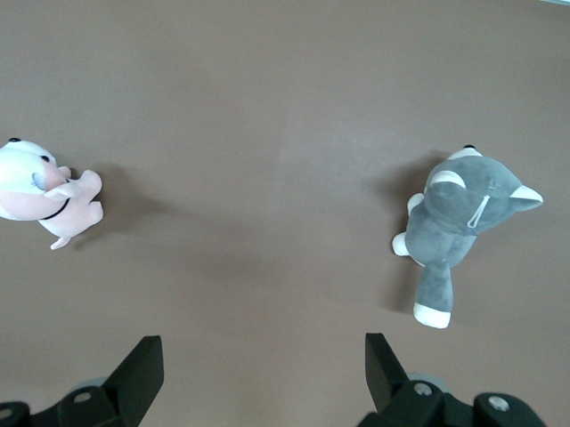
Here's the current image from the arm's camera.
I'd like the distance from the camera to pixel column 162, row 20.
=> 58.1 cm
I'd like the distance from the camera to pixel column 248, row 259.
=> 61.9 cm
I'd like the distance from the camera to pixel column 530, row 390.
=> 62.4 cm
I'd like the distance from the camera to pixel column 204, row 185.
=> 60.7 cm
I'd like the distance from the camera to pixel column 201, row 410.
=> 65.0 cm
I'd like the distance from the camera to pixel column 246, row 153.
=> 59.9 cm
